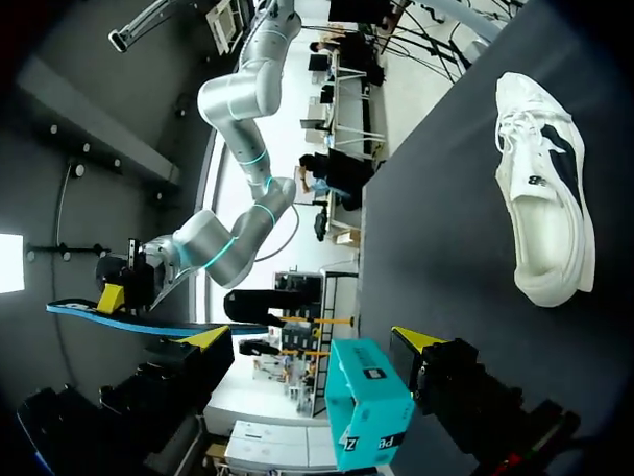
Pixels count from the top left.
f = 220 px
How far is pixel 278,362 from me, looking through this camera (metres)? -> Roughly 3.17 m.
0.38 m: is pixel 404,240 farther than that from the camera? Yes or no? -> Yes
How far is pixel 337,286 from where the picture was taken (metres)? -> It's 3.39 m away.
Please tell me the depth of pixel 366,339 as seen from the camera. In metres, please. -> It's 0.76 m away.
